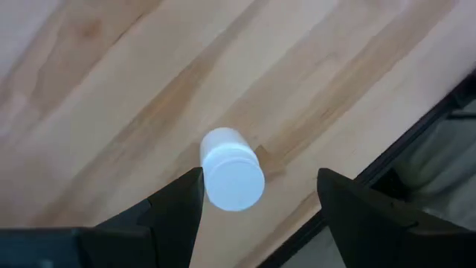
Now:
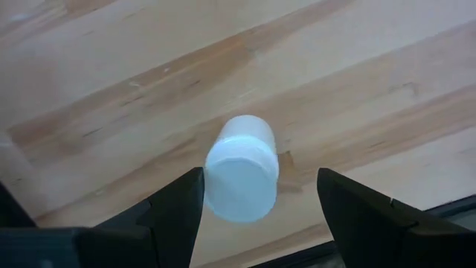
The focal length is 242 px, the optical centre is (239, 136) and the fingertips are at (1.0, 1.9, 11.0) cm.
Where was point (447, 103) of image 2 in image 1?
[366, 56]
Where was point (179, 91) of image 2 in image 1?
[154, 134]
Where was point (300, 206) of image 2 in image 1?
[288, 185]
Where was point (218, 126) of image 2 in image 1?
[196, 148]
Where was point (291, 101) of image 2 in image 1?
[245, 105]
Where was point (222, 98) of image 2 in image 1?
[189, 125]
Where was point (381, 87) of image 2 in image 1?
[309, 65]
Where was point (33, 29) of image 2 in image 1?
[19, 137]
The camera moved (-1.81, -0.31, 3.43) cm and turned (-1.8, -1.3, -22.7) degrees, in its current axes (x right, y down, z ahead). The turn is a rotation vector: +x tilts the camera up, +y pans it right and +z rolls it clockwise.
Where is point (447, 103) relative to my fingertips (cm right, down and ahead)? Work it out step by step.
Match in image 1: (366, 56)
Lens distortion: small
With the camera's turn undone = (366, 56) rotated by (1.8, 1.3, 22.7) degrees = (397, 104)
Shift in x = 397 − 447 = -50 px
Pixels from centre = 397 − 239 = 158 px
Depth = (focal length × move right − pixels from centre × move ahead) ÷ shift = (242 × (-1.81) − 158 × 3.43) ÷ (-50) = (-438.02 − 541.94) ÷ (-50) = -979.96 ÷ (-50) = 19.6 cm
Right of the camera ≈ 17.1 cm
Down from the camera ≈ -2.7 cm
From the fingertips = (right, down, depth) − fingertips = (17.1, -2.7, 19.6) − (1.0, 1.9, 11.0) = (16.1, -4.6, 8.6) cm
Would closing now pinch that exact spot? no
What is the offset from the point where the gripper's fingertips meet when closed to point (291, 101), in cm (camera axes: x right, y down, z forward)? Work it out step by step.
Match in image 1: (245, 105)
Lens distortion: small
With the camera's turn undone = (245, 105) rotated by (1.8, 1.3, 22.7) degrees = (263, 103)
Shift in x = 263 − 291 = -28 px
Pixels from centre = 263 − 239 = 24 px
Depth = (focal length × move right − pixels from centre × move ahead) ÷ shift = (242 × (-1.81) − 24 × 3.43) ÷ (-28) = (-438.02 − 82.32) ÷ (-28) = -520.34 ÷ (-28) = 18.6 cm
Right of the camera = (x − centre x) × depth ÷ focal length = (291 − 239) × 18.6 ÷ 242 = 4.0 cm
Down from the camera = (y − centre y) × depth ÷ focal length = (101 − 136) × 18.6 ÷ 242 = -2.7 cm
From the fingertips = (right, down, depth) − fingertips = (4.0, -2.7, 18.6) − (1.0, 1.9, 11.0) = (3.0, -4.6, 7.6) cm
Would closing now pinch that exact spot? no
